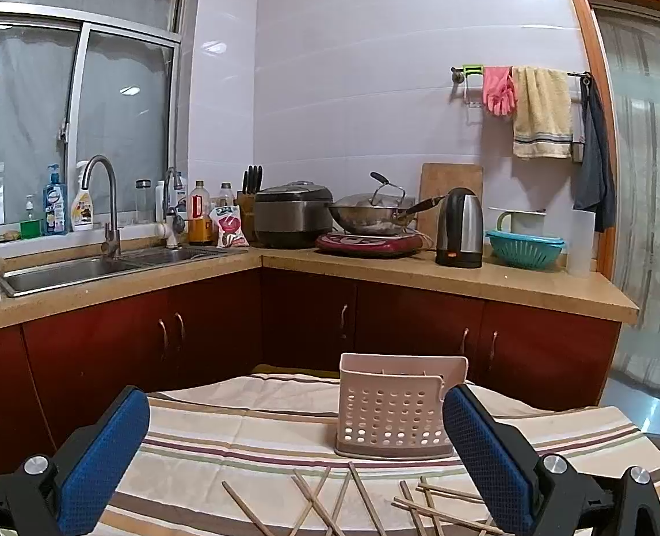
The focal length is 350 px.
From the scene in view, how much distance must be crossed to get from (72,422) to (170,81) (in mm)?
1601

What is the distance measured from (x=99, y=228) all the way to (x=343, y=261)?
0.964 meters

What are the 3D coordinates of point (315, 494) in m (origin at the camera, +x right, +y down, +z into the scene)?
(-0.014, 0.290, 0.389)

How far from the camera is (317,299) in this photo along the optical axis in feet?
3.562

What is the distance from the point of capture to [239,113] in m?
1.752

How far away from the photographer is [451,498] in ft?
1.235

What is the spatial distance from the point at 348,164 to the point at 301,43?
753mm

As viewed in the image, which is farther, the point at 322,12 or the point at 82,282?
the point at 322,12

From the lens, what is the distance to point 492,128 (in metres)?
1.231

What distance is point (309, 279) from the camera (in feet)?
3.578

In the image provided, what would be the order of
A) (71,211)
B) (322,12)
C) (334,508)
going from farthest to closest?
(322,12) > (71,211) > (334,508)

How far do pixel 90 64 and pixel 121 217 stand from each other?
0.759 m

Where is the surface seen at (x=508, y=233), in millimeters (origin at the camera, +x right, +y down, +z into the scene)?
(571, -115, 1029)

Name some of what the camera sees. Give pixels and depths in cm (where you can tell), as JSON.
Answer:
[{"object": "rice cooker", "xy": [293, 212], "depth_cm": 126.9}, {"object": "sink", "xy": [65, 270]}, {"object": "L-shaped counter", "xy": [354, 263], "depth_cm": 102.0}, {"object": "pale pink perforated utensil holder", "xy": [391, 408], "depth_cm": 45.0}]

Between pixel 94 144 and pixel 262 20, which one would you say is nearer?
pixel 94 144

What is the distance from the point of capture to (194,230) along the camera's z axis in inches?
54.68

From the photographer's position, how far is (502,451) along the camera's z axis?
7.6 cm

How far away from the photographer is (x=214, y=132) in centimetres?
162.8
